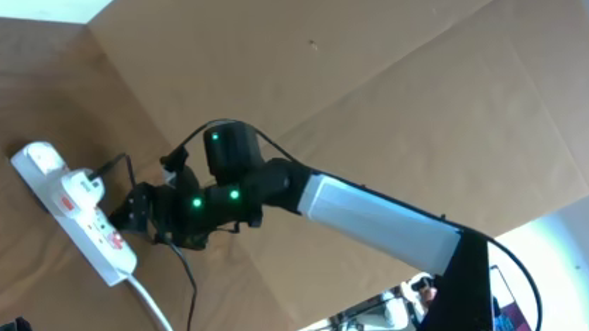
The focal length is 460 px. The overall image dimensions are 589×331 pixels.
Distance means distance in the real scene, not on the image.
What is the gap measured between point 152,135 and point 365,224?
568 millimetres

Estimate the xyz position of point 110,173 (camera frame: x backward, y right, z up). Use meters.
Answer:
(-0.715, -0.298, -0.014)

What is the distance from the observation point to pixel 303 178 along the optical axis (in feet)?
1.800

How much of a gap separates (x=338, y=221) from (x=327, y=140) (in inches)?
16.45

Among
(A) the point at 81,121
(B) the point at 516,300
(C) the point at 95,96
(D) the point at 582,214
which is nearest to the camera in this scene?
(A) the point at 81,121

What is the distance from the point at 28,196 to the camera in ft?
1.731

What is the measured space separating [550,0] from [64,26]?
0.860 meters

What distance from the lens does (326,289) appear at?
1.020 meters

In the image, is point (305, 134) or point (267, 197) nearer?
point (267, 197)

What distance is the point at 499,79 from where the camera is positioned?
34.15 inches

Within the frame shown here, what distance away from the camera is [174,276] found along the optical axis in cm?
72.0

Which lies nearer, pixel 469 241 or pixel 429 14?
pixel 469 241

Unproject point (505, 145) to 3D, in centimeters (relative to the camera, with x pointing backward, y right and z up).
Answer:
(-89.8, 39.1, 3.5)

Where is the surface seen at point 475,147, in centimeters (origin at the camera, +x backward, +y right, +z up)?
(-90.4, 34.0, 3.3)

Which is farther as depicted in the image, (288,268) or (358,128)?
(288,268)

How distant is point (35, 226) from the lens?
510 millimetres

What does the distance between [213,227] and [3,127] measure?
29.7cm

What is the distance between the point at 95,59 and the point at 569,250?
3622 millimetres

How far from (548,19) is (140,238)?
30.48 inches

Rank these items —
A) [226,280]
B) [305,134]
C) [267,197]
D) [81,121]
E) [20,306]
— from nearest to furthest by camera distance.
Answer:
[20,306], [267,197], [81,121], [226,280], [305,134]

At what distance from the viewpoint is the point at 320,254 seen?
3.276 ft

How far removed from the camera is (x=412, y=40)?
2.840 feet

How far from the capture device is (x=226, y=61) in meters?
0.915
